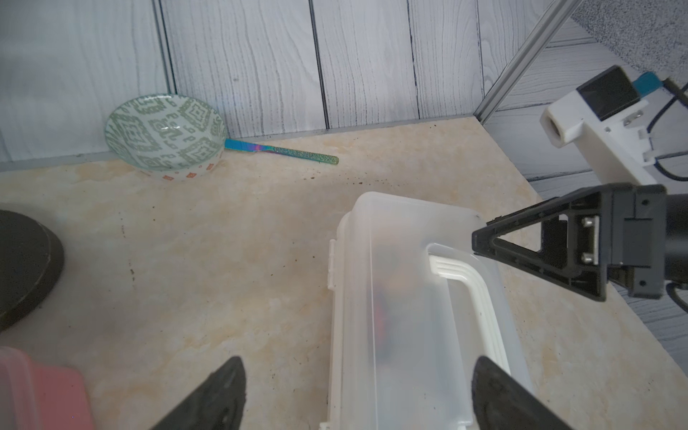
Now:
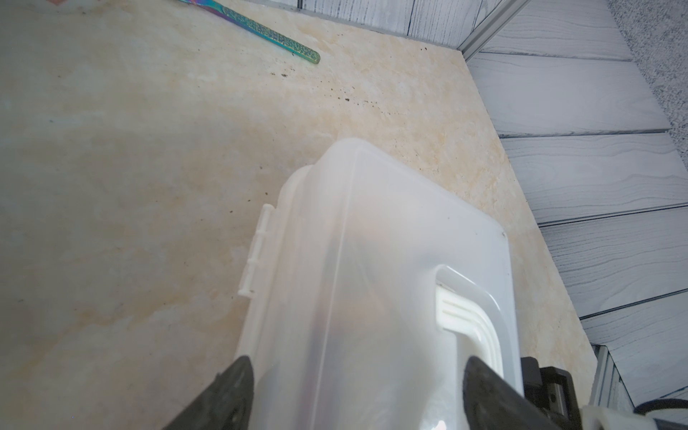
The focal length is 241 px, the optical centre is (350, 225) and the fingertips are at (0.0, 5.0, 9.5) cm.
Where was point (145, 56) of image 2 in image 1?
[230, 187]
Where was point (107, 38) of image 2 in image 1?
[213, 183]
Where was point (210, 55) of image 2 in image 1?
[266, 178]
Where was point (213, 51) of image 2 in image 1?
[267, 175]
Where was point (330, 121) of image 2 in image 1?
[346, 201]
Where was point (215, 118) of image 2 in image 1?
[266, 215]
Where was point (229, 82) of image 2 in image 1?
[276, 191]
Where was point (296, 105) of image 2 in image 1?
[320, 196]
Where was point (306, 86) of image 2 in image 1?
[328, 181]
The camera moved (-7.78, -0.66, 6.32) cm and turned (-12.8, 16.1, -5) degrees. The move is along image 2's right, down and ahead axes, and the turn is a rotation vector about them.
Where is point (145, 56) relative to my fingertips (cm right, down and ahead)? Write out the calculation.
In image 1: (230, 187)
Lens distortion: small, but non-square pixels can throw off triangulation
Depth by eye ≈ 18.9 cm
Right of the camera ≈ -16.1 cm
Down from the camera ≈ -12.5 cm
From the fingertips = (right, down, depth) - fingertips = (-16.1, -12.5, 18.9) - (0.0, 5.0, 9.5) = (-16.1, -17.5, 9.4) cm
If I closed now, would that point be between the fingertips? no
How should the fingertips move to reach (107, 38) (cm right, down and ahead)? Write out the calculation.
In image 1: (213, 183)
Lens distortion: small, but non-square pixels can throw off triangulation
Depth by eye ≈ 17.8 cm
Right of the camera ≈ -18.0 cm
Down from the camera ≈ -13.0 cm
From the fingertips = (right, down, depth) - fingertips = (-18.0, -13.0, 17.8) - (0.0, 5.0, 9.5) = (-18.0, -18.0, 8.3) cm
If I closed now, would that point be between the fingertips? no
